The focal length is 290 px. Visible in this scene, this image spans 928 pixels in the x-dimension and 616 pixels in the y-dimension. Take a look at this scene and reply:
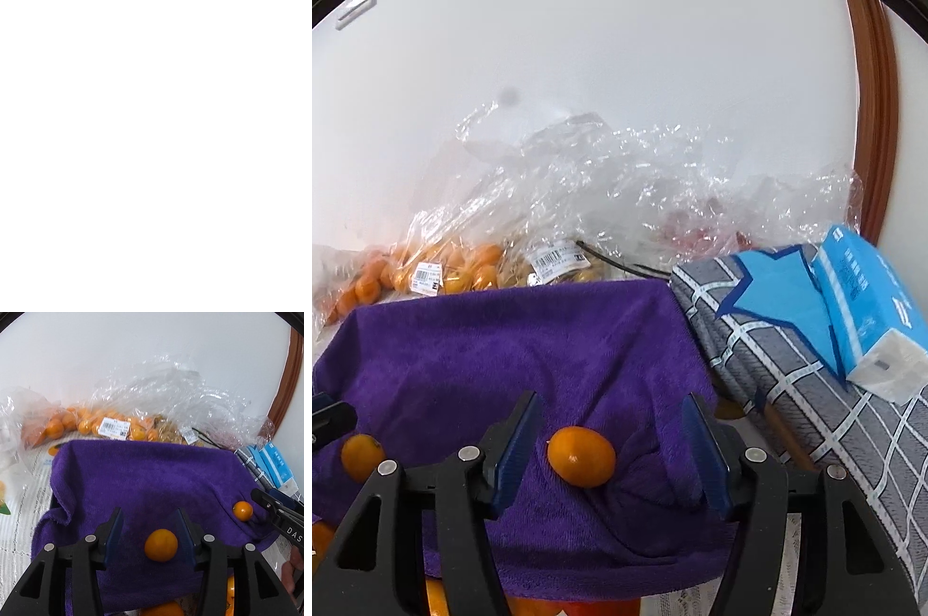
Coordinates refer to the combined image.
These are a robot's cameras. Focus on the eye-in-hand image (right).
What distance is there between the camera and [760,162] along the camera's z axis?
0.34 meters

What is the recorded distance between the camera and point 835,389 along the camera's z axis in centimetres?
14.3

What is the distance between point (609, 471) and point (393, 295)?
36.1 cm

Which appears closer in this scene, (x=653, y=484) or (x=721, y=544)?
(x=721, y=544)

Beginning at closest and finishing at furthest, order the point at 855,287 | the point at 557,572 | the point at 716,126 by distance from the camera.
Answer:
the point at 557,572 → the point at 855,287 → the point at 716,126

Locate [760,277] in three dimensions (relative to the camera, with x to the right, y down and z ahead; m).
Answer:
(0.116, -0.026, 0.221)

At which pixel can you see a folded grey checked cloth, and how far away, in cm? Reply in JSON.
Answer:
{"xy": [844, 427], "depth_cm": 11.3}

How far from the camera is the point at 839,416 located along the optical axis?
0.12 m

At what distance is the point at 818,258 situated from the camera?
0.25m

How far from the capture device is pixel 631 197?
0.32 meters

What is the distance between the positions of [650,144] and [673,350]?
216 millimetres

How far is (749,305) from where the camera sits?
19.1 cm

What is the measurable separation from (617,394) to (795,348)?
12.3cm

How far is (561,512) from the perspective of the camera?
0.402 ft

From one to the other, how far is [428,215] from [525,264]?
0.18 meters

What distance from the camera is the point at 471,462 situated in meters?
0.07

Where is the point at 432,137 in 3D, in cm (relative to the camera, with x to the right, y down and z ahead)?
(-24.2, -23.0, 27.8)

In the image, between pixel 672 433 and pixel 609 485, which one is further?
pixel 672 433
